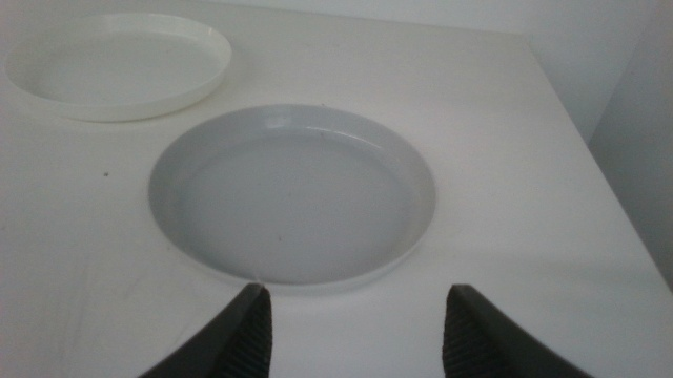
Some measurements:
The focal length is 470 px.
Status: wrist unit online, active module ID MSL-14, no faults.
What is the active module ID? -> The active module ID is MSL-14.
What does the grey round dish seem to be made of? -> It seems to be made of smooth plastic.
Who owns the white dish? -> Can't tell from the photo.
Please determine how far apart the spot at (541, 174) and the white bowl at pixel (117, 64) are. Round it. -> About 15 inches
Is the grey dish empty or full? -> It is empty.
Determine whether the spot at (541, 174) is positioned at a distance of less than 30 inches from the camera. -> Yes
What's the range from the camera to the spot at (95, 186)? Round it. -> About 13 inches
